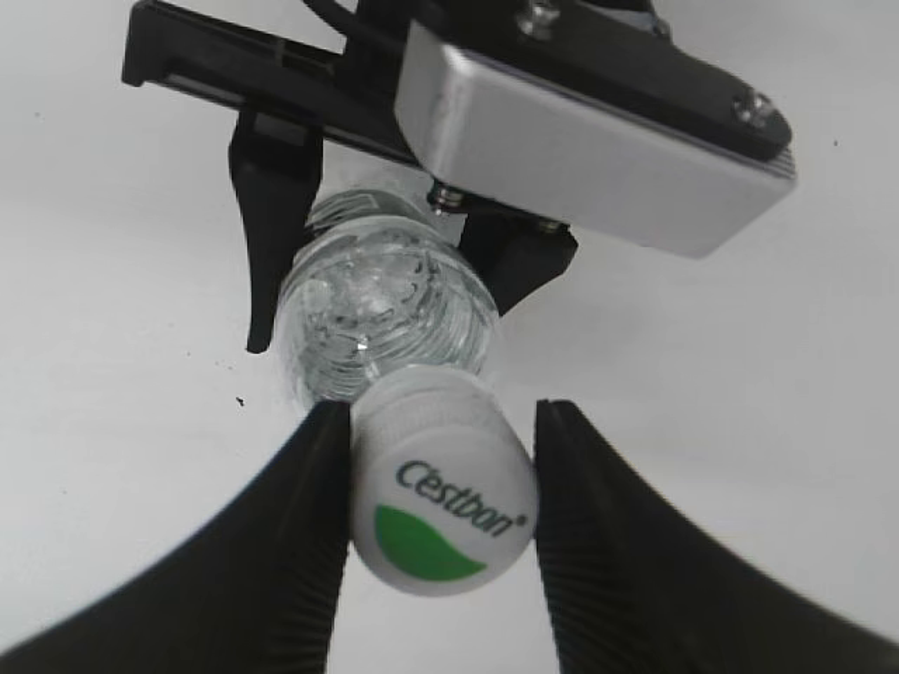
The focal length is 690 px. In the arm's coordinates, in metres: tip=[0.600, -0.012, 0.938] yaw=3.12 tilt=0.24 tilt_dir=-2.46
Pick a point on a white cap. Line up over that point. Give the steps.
White cap: at (443, 497)
Spot straight below the gripper: (446, 455)
Error right in the picture ≈ -0.004 m
Error up in the picture ≈ 0.003 m
Picture right, in the arm's axes = (cos(yaw), sin(yaw)) = (cos(3.12), sin(3.12)) = (-1.000, 0.022)
Picture up, in the arm's axes = (-sin(yaw), cos(yaw)) = (-0.022, -1.000)
Move = error right · picture right + error up · picture up = -0.004 · (-1.000, 0.022) + 0.003 · (-0.022, -1.000) = (0.004, -0.003) m
New position = tip + move = (0.600, -0.012) + (0.004, -0.003) = (0.604, -0.015) m
Distance to move = √(0.004² + (-0.003)²) = 0.005 m
Lined up before the move (within 0.02 m)? 0.005 < 0.02, so yes
